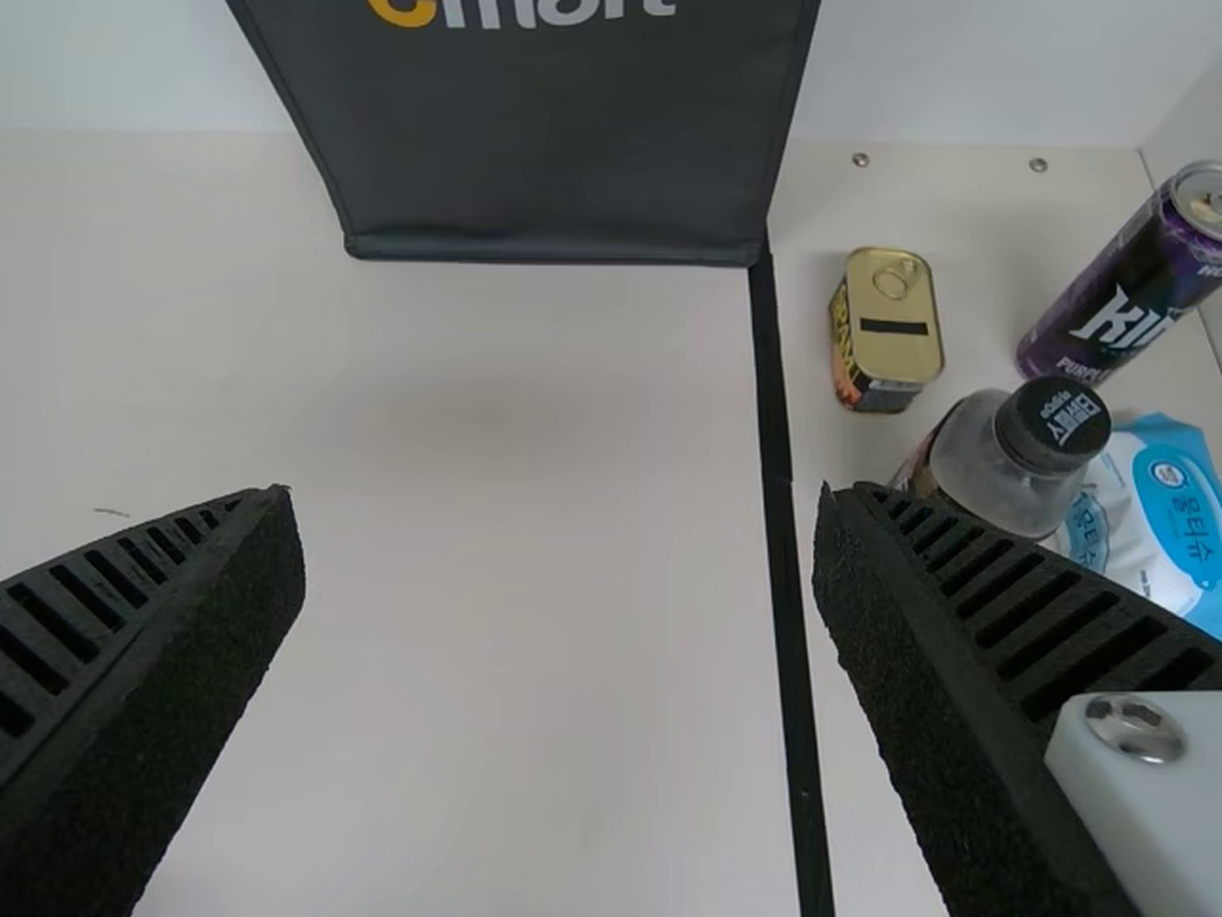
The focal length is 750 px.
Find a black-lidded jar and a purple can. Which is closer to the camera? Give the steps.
Black-lidded jar: pixel (1012, 457), depth ≈ 31.6 cm
Purple can: pixel (1131, 276), depth ≈ 41.0 cm
Compare the depths: 31.6 < 41.0
Closer: black-lidded jar
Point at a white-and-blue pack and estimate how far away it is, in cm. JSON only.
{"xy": [1161, 516], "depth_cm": 41.4}
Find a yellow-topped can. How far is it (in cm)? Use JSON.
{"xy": [888, 323], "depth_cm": 47.2}
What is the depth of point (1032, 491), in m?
0.329
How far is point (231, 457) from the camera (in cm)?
47.7
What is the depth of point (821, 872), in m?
0.384
